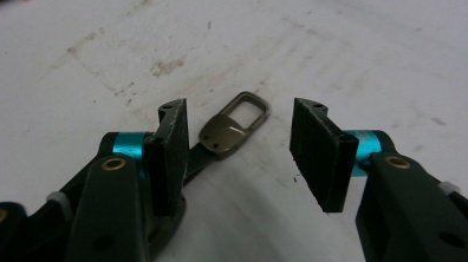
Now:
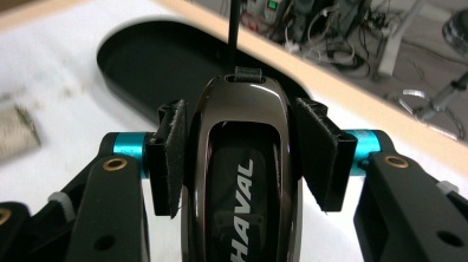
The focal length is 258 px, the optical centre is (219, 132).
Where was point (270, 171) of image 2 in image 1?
moved
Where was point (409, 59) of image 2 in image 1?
out of view
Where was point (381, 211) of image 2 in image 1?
on the gripper
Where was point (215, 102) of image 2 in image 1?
moved
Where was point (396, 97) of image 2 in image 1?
out of view
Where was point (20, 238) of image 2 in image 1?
on the gripper
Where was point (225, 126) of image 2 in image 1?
moved
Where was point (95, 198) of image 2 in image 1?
on the gripper
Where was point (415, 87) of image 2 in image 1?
out of view
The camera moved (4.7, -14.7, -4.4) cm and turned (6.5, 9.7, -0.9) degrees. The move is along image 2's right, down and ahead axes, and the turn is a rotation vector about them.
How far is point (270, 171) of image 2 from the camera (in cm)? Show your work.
Match in image 1: it moved, so can't triangulate
Depth by eye: about 9.0 cm
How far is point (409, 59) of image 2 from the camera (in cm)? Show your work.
Match in image 1: out of view, so can't triangulate
Depth by eye: about 148.8 cm
